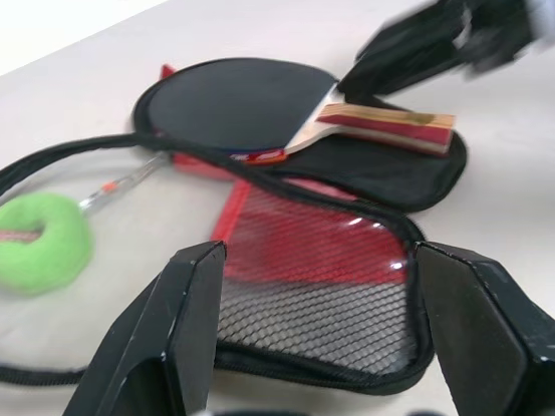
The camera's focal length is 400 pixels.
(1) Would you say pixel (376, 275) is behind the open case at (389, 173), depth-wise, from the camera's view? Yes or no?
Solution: No.
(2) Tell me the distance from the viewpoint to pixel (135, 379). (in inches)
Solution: Pixel (135, 379) sits about 2.3 in away.
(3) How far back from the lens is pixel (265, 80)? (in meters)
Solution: The camera is 0.345 m from pixel (265, 80).
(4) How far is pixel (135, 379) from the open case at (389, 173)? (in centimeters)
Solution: The distance is about 21.6 cm.
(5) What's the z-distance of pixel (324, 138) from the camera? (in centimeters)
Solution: I'd estimate 28.7 cm.
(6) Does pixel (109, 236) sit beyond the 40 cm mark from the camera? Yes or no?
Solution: No.
